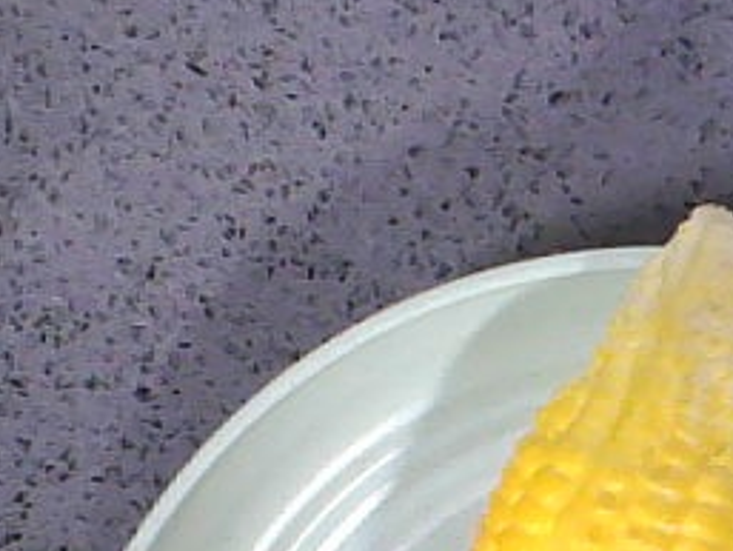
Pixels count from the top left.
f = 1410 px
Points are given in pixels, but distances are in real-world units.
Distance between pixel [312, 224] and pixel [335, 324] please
19 mm

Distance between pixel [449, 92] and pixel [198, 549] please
88 mm

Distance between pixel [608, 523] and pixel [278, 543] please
63 mm

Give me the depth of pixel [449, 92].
242 mm

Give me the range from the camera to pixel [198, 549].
210 mm

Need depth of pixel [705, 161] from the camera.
221 mm

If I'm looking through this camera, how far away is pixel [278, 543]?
213 mm

